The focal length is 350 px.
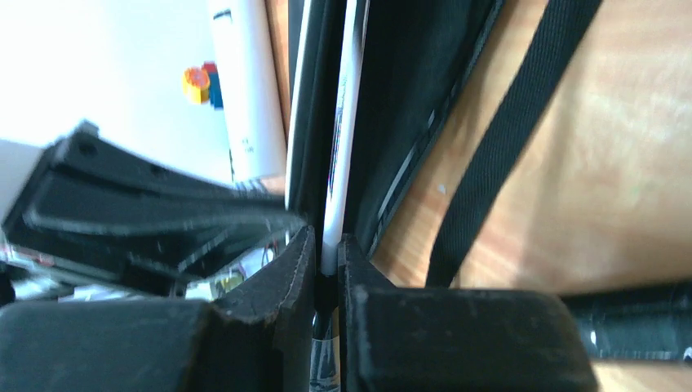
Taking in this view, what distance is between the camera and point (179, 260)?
0.199m

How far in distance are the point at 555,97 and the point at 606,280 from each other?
0.071m

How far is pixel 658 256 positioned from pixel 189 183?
0.654 feet

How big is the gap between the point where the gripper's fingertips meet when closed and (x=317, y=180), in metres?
0.032

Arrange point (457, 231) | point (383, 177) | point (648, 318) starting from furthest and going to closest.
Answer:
point (383, 177) → point (457, 231) → point (648, 318)

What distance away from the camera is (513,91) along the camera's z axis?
0.487 ft

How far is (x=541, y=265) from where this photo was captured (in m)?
0.150

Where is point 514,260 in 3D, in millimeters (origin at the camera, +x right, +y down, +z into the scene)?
(80, 31, 162)

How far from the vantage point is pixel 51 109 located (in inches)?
24.36

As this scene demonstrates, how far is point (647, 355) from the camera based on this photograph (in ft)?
0.331

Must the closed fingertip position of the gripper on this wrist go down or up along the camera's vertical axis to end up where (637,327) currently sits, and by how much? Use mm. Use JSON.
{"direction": "down", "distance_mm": 21}

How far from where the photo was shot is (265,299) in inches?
2.96

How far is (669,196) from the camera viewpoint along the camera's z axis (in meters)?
0.108

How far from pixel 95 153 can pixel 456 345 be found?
0.633 ft

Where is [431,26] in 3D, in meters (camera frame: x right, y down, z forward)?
(0.043, -0.081, 0.168)

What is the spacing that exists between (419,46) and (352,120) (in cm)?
7.6

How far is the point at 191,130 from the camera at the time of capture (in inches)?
29.05

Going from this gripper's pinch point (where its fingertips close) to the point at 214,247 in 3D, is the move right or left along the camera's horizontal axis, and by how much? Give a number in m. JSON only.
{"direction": "left", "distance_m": 0.069}

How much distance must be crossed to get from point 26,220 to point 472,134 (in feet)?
0.670

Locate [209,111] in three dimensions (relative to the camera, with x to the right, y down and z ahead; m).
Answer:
(-0.282, -0.175, 0.739)

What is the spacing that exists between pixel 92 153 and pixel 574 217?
8.49 inches

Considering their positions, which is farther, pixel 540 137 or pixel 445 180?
pixel 445 180

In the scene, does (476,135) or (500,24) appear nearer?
(500,24)

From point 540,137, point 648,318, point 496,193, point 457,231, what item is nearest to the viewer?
point 648,318

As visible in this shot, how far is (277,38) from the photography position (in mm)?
401

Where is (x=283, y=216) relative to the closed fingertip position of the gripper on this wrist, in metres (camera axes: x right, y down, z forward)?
(-0.025, -0.006, 0.037)

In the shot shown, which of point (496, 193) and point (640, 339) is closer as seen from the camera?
point (640, 339)
